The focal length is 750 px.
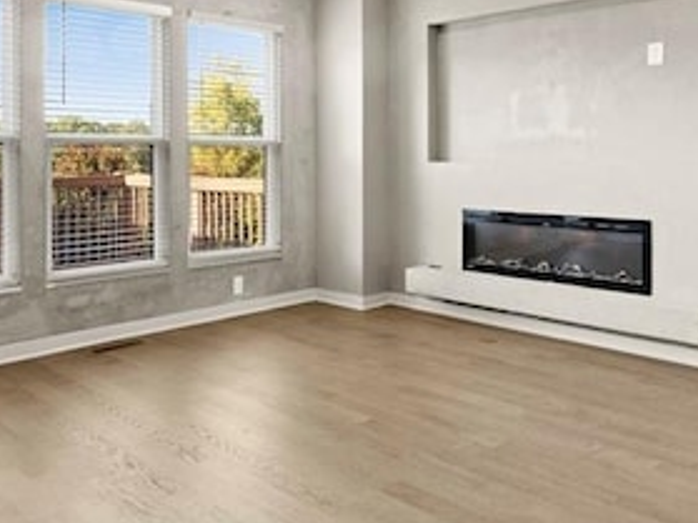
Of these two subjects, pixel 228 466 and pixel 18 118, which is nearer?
pixel 228 466

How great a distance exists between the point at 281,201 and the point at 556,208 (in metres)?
2.06

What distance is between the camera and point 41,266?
14.3 feet

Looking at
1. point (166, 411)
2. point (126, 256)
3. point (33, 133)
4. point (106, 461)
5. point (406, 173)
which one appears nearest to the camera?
point (106, 461)

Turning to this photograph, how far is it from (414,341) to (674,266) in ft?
5.24

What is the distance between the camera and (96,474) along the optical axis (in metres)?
2.85

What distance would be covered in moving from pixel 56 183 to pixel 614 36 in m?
3.64

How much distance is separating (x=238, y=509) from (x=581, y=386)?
2.22 metres

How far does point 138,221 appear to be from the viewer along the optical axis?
5009 mm

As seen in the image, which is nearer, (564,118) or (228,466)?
(228,466)

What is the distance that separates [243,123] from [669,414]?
340cm

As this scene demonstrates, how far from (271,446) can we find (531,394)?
149 cm

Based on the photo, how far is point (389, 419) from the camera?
3.57 meters

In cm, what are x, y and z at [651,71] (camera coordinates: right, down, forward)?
(181, -118, 468)

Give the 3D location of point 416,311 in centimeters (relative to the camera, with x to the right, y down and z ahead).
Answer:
(48, 35, 591)

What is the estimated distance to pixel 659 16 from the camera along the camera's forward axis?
4.62m

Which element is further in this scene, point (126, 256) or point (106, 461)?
point (126, 256)

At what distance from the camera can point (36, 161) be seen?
13.9 ft

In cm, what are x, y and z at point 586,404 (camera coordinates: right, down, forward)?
(112, 66, 391)

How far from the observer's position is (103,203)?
4785 millimetres

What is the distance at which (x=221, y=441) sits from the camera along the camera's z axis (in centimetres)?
322

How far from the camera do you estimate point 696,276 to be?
4.62 m

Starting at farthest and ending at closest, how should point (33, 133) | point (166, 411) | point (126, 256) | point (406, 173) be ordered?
point (406, 173) > point (126, 256) > point (33, 133) > point (166, 411)
